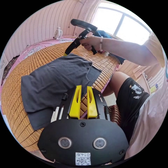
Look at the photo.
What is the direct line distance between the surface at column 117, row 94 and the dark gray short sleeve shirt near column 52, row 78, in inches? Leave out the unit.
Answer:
19.1
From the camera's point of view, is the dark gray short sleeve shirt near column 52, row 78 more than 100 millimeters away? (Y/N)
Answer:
Y.
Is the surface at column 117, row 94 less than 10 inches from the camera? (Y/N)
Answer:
N.
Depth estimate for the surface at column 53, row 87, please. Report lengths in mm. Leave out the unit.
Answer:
235
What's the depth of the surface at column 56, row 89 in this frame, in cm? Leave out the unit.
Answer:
23.5
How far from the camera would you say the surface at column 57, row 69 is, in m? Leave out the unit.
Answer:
0.302
